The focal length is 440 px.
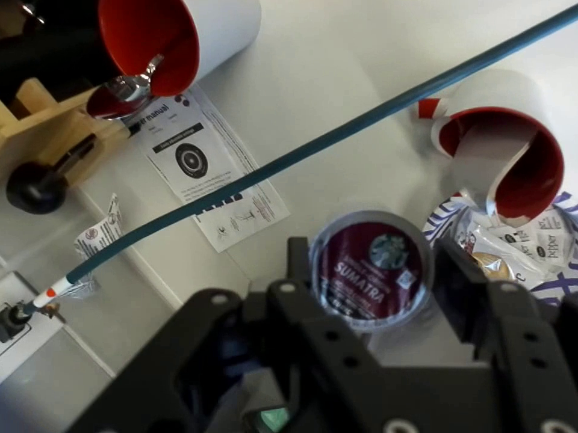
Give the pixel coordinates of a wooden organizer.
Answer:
[29, 141]

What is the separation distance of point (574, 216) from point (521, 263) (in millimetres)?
75

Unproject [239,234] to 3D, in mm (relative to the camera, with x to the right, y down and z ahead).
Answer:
(-62, 22, 550)

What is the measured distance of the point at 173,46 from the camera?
0.387 m

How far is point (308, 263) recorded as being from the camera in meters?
0.142

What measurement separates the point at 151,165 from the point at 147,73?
0.703ft

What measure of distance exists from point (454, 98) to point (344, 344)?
10.84 inches

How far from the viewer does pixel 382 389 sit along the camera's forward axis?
0.077 metres

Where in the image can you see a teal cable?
(261, 171)

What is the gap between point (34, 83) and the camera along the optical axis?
0.369 m

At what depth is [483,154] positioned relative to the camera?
315 mm

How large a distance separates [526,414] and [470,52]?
33.5 cm

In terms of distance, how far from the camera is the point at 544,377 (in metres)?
0.082

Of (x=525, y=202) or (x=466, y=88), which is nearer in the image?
(x=525, y=202)

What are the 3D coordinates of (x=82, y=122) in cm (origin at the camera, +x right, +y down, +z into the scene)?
(-19.1, -8.7, 41.0)

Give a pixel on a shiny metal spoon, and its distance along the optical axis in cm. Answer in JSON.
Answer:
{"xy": [132, 86], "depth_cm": 34.0}

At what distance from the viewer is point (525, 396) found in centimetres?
7.6

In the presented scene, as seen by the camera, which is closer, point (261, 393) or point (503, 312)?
point (503, 312)

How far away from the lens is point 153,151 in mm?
535

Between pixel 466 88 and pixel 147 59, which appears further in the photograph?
pixel 147 59
